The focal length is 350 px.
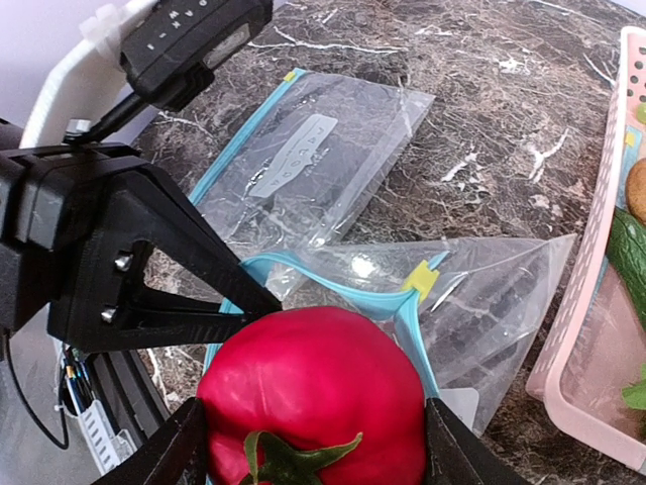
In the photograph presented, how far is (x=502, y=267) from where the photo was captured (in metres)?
0.210

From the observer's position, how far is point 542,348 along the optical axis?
0.600 feet

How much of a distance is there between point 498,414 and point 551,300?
82mm

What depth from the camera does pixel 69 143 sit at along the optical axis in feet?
0.318

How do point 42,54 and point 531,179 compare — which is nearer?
point 531,179

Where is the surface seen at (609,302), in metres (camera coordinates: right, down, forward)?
(0.197, 0.040, 0.170)

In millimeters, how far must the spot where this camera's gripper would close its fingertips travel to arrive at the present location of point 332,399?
26

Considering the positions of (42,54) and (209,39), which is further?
(42,54)

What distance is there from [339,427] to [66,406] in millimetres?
411

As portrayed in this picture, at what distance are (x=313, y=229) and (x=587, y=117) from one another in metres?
0.269

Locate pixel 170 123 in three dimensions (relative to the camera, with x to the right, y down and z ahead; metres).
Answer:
(-0.203, -0.169, 0.442)

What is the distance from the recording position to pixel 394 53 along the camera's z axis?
1.107 feet

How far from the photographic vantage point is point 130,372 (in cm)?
29.0

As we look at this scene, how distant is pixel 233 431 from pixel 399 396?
0.043 m

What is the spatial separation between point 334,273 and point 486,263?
11.0 cm

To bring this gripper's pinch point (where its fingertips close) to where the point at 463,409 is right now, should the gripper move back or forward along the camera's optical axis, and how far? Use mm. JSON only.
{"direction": "forward", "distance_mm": 84}

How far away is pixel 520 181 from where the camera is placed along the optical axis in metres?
0.232

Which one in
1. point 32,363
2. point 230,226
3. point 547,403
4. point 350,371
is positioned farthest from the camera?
point 32,363

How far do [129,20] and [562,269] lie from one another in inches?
10.55

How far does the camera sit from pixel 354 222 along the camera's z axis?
0.270m

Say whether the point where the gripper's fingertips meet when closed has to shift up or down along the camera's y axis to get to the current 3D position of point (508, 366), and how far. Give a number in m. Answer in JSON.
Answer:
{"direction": "down", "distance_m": 0.024}

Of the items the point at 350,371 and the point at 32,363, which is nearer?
the point at 350,371

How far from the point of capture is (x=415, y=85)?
1.007 ft

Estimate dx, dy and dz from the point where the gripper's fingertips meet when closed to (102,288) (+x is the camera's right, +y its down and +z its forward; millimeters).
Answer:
(-69, -37, 4)

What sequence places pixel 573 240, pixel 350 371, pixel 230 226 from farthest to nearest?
pixel 230 226 > pixel 573 240 > pixel 350 371

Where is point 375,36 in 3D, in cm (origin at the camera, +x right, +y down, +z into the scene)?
(7.5, -24.8, 36.2)

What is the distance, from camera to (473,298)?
0.683 ft
